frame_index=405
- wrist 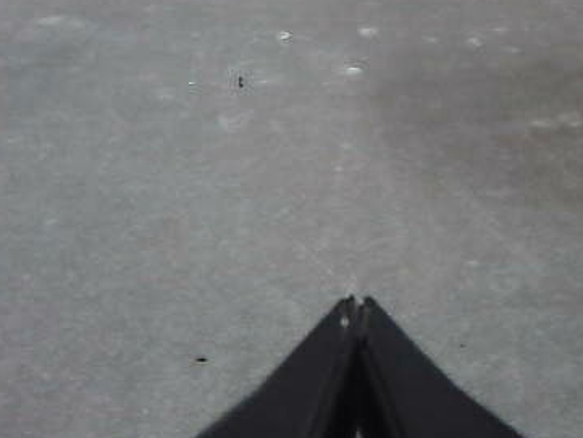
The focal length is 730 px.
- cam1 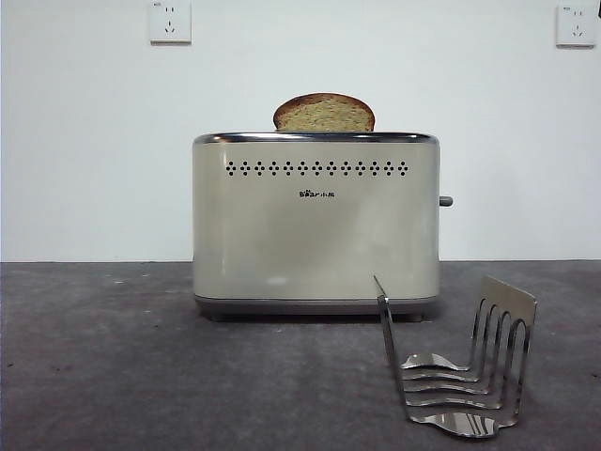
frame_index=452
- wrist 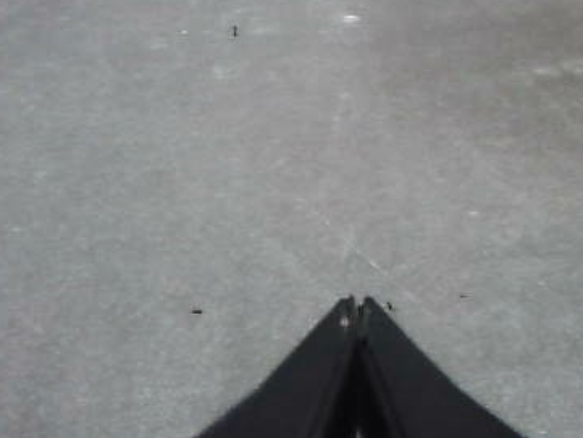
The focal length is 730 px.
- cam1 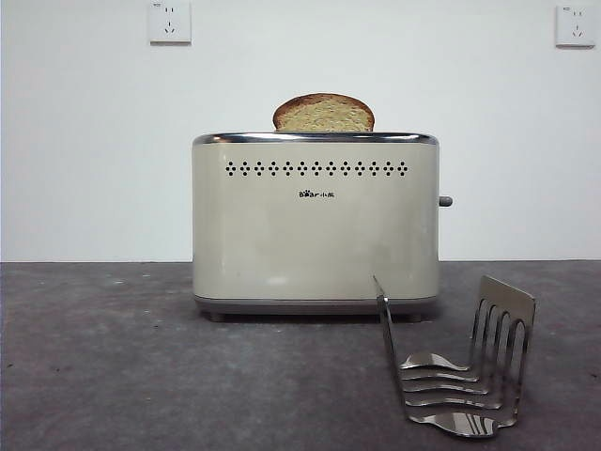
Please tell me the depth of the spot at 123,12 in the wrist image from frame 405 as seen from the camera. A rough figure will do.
60 cm
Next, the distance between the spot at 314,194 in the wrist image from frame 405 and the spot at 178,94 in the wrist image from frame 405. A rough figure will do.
15 cm
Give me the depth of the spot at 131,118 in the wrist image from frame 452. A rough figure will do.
39 cm
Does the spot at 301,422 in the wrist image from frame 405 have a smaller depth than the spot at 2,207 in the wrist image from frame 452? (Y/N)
Y
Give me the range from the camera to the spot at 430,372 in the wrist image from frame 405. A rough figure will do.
10 cm
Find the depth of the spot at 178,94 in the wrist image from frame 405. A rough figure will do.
48 cm
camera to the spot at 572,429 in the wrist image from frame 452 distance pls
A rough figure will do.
23 cm
